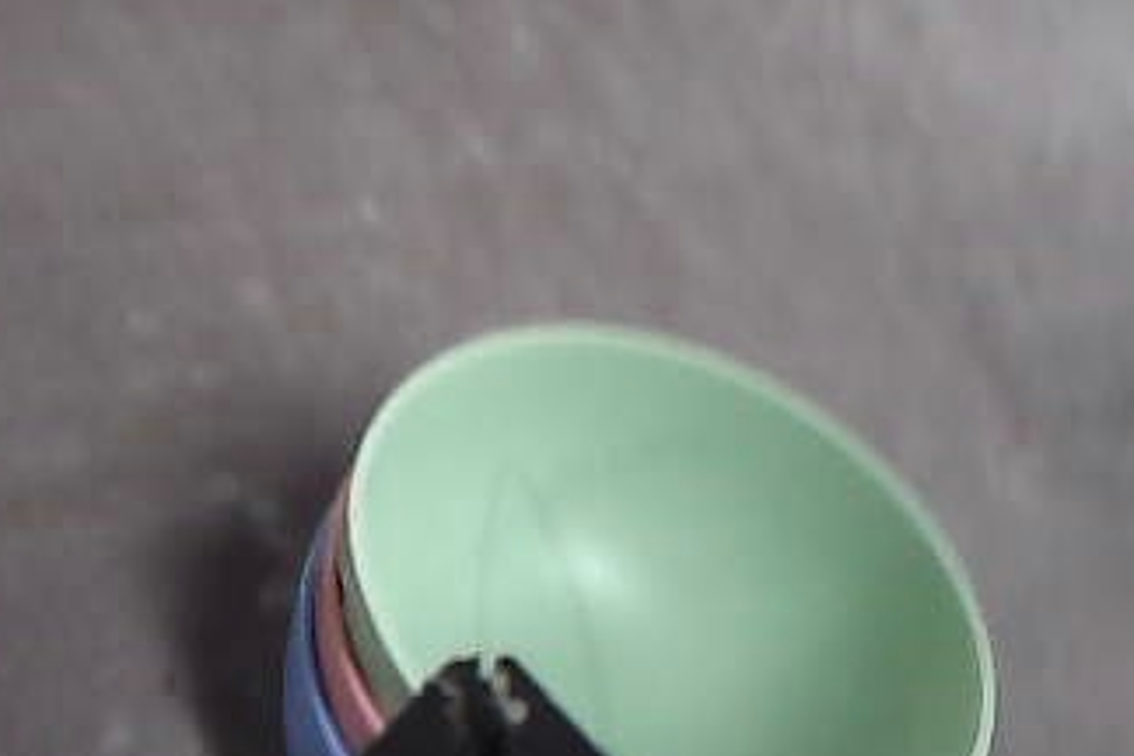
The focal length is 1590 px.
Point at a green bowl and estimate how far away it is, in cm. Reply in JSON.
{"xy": [607, 509], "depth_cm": 44.0}
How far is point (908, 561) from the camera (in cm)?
39.1
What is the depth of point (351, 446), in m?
0.495
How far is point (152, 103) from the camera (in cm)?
56.5
